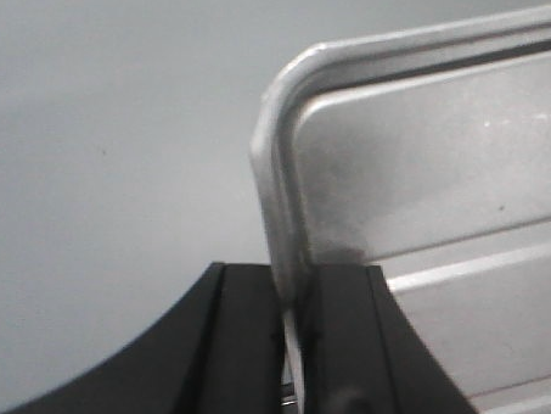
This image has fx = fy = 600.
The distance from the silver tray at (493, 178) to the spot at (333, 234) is 0.038 m.
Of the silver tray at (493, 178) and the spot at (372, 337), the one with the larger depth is the silver tray at (493, 178).
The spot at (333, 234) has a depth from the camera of 0.127 m.
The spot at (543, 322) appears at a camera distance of 0.144 m.
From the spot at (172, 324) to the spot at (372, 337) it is 0.030 m.
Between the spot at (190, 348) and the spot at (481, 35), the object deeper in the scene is the spot at (481, 35).
